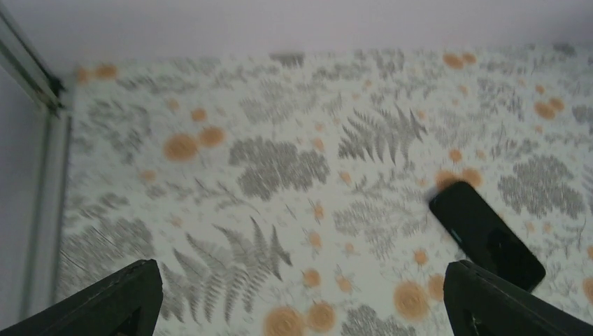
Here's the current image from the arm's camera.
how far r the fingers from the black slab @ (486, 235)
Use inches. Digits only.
15

